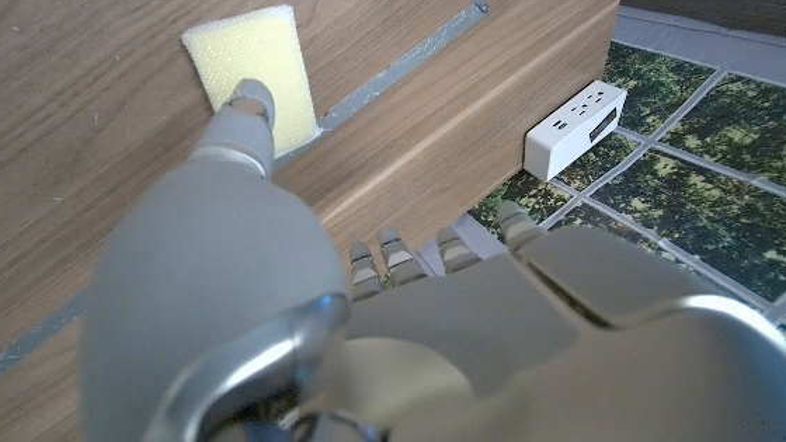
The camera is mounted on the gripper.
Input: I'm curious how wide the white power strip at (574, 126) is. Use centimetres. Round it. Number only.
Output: 8
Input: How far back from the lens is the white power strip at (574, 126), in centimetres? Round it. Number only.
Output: 44
